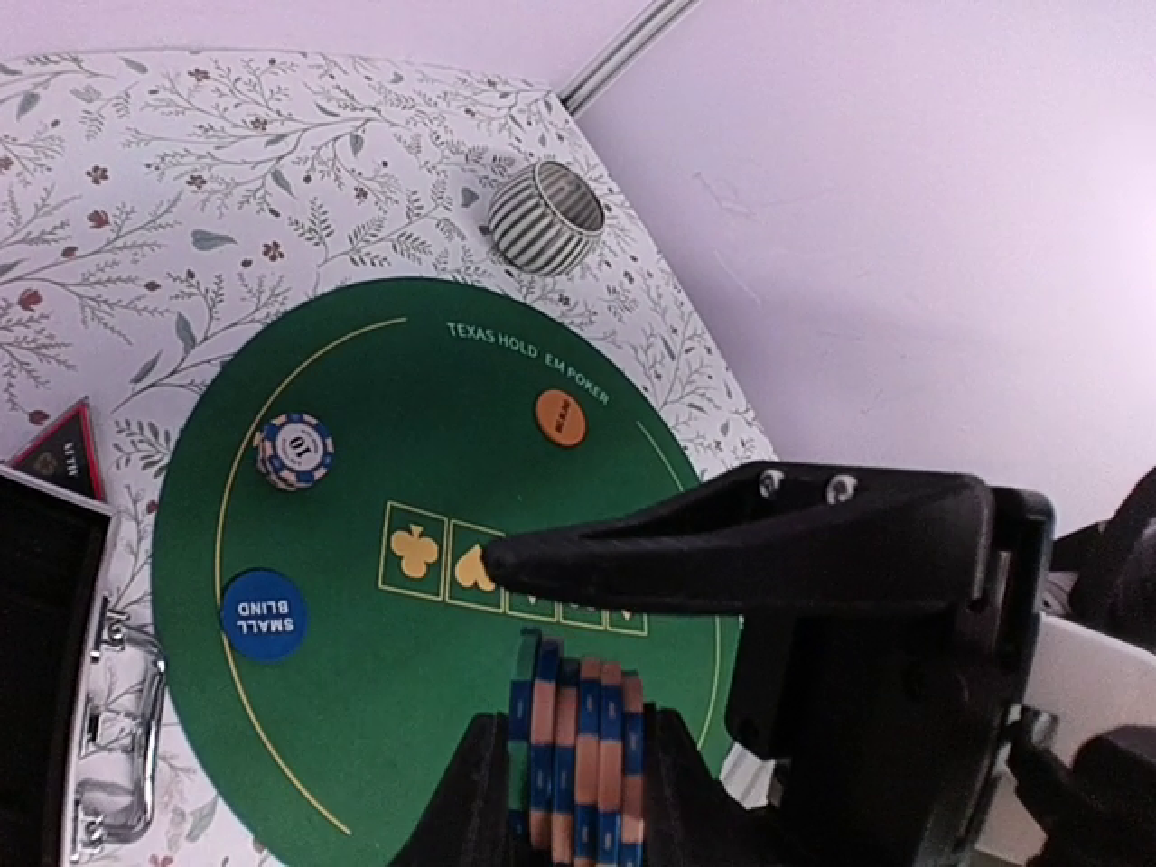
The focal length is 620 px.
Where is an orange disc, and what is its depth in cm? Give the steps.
Location: (560, 418)
Opposite edges: (539, 396), (582, 439)
Size in the image = √((582 − 539)² + (439 − 396)²) = 61 px
Real size ≈ 5.0 cm
Distance = focal length × real size ÷ size in the image = 620 × 5.0 ÷ 61 = 50.8 cm
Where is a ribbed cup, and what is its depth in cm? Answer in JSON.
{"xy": [548, 215], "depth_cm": 48.6}
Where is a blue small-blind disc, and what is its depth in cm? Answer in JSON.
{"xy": [262, 616], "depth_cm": 28.4}
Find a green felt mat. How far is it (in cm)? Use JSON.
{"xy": [362, 362], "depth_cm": 39.5}
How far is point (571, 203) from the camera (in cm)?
56.4
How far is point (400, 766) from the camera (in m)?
0.299
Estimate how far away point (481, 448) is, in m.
0.434
